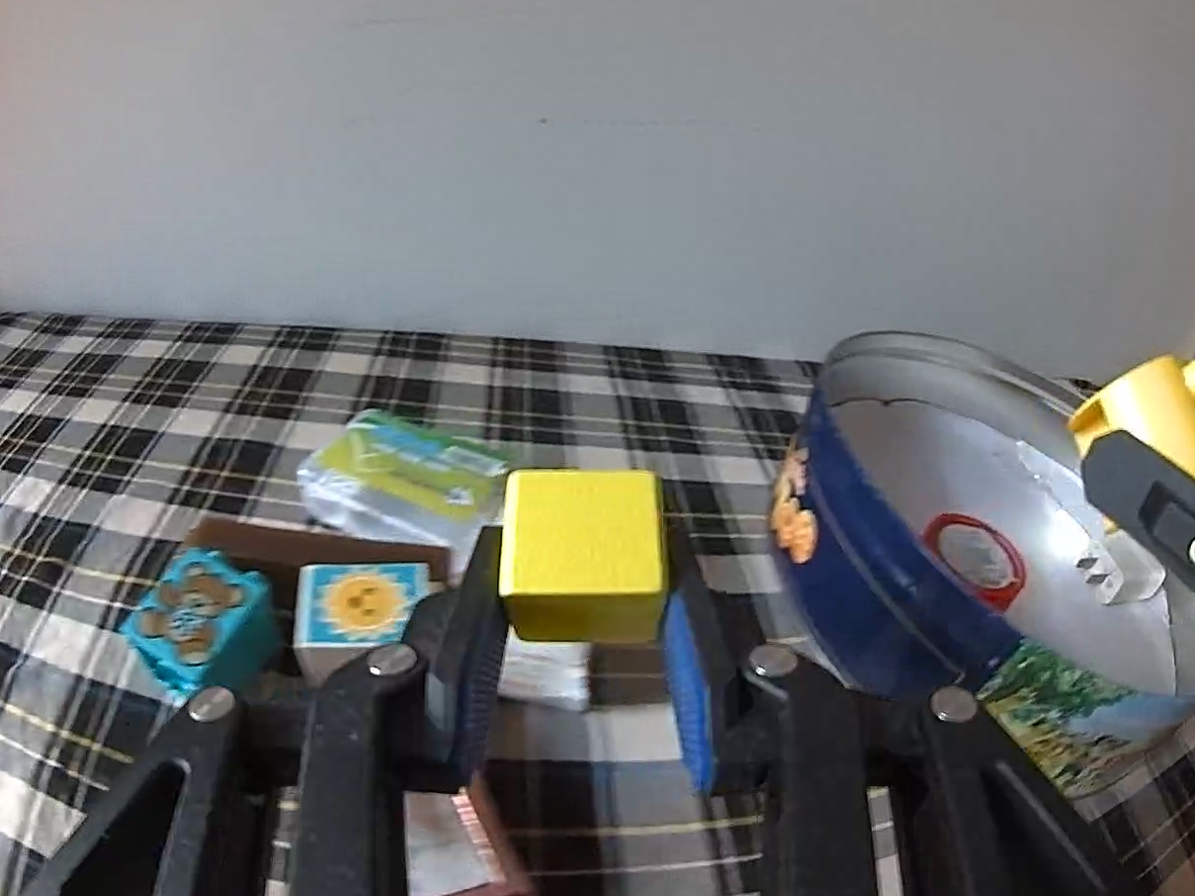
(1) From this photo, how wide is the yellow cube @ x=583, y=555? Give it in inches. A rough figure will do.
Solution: 1 inch
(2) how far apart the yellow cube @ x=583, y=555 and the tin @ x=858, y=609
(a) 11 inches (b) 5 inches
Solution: (b) 5 inches
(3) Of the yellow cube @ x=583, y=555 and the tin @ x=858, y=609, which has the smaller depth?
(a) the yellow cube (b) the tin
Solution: (a) the yellow cube
